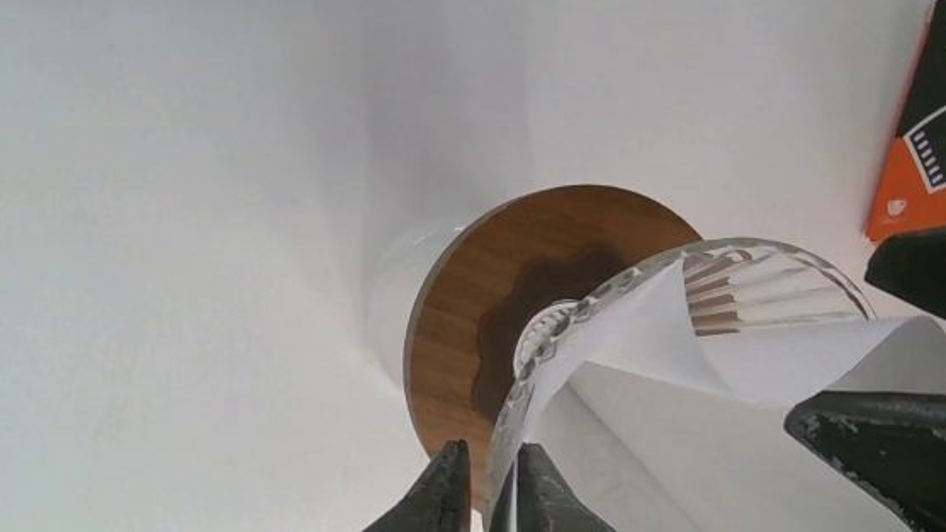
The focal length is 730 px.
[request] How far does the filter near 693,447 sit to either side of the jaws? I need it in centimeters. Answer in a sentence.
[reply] Laterally, the filter near 693,447 lies away from the gripper tips by 5 cm to the right.
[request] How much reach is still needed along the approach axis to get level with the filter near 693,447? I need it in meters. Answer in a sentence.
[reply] Along the tool axis, the filter near 693,447 sits beyond the tool tip by 0.01 m.
